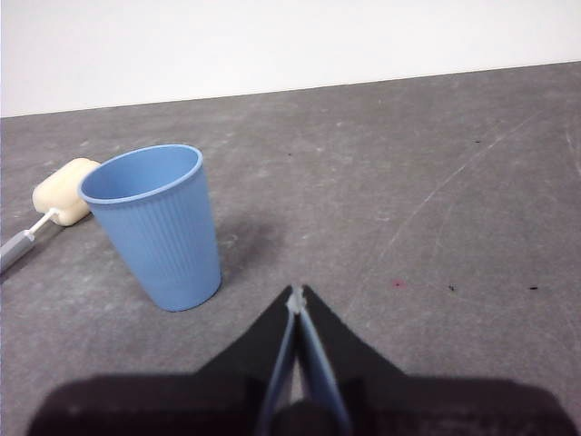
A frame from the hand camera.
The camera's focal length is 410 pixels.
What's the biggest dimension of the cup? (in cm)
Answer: About 12.4 centimetres, I think.
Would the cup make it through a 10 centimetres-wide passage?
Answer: Yes
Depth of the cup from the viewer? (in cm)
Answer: Depth: 26.3 centimetres.
